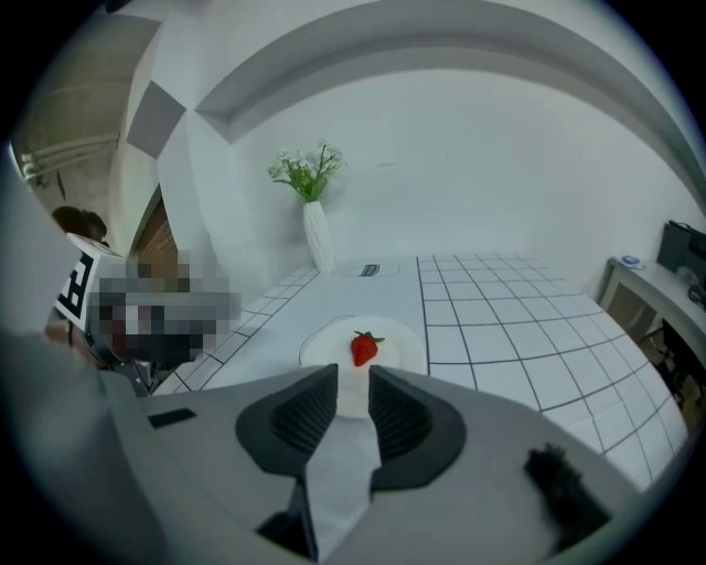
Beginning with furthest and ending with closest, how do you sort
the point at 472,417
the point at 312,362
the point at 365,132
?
1. the point at 365,132
2. the point at 312,362
3. the point at 472,417

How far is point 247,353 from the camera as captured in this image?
237 mm

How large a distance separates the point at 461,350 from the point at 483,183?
0.456m

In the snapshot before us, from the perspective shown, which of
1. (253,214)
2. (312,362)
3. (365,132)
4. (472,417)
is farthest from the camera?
(253,214)

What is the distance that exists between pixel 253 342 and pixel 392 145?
0.581m

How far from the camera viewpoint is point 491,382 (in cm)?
12.8

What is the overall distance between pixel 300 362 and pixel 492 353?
245mm

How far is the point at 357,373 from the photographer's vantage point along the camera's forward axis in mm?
176

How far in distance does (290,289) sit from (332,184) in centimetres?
34.7

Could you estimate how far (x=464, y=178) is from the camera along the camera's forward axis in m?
0.366

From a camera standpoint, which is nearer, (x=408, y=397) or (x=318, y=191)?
(x=408, y=397)

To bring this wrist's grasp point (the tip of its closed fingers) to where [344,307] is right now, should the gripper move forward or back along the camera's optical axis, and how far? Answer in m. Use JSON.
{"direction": "forward", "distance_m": 0.210}

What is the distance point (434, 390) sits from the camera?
0.070m

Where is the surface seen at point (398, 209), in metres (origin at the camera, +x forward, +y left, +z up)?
(0.463, -0.133, 0.210)

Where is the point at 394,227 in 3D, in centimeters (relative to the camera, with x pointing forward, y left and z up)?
(49.1, -12.5, 16.0)

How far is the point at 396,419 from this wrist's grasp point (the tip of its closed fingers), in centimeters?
5.0

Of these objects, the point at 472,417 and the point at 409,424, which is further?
the point at 409,424

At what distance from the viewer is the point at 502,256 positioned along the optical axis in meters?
0.369

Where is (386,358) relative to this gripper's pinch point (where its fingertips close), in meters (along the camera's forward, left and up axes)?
(0.083, -0.047, -0.042)

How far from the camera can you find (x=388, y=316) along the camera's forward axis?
0.268m

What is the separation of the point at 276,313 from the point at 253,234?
0.479 meters

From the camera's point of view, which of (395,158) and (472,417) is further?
(395,158)

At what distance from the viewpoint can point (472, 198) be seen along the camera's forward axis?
0.382 meters

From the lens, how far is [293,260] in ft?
2.126

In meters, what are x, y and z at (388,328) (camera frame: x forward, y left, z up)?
(0.234, -0.051, -0.070)

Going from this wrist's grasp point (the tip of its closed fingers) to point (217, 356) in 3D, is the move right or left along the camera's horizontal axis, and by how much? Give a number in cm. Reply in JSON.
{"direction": "left", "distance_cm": 23.4}

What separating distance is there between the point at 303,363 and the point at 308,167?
42.9cm
